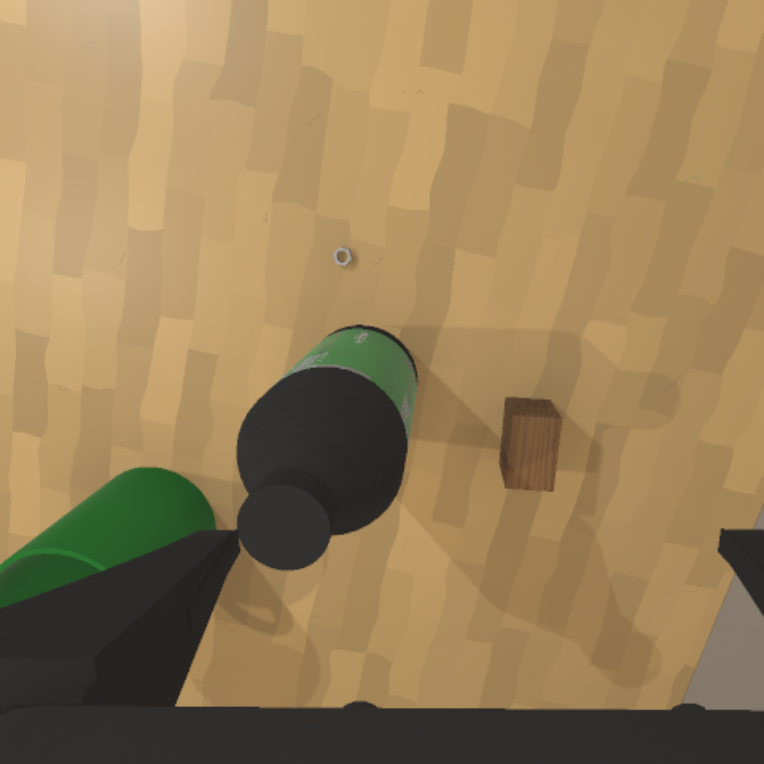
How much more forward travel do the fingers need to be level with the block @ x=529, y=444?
208 mm
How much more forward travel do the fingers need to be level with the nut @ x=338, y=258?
249 mm
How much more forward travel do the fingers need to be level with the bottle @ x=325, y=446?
91 mm
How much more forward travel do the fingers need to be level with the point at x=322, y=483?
73 mm
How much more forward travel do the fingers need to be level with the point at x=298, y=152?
251 mm
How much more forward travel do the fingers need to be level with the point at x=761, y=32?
243 mm
